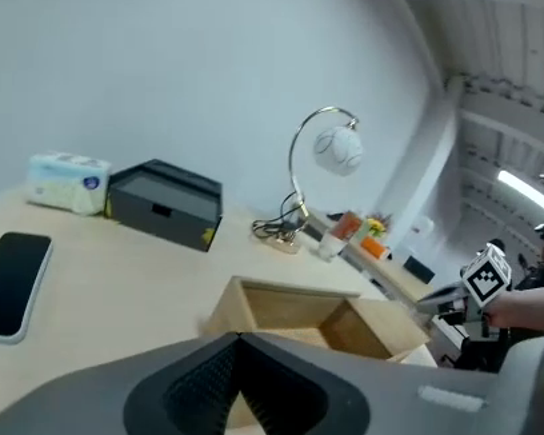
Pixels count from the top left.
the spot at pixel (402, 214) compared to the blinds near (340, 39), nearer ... Can't see any blinds.
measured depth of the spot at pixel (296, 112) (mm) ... 1154
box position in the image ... (318, 320)
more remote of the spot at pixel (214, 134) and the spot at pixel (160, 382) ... spot at pixel (214, 134)
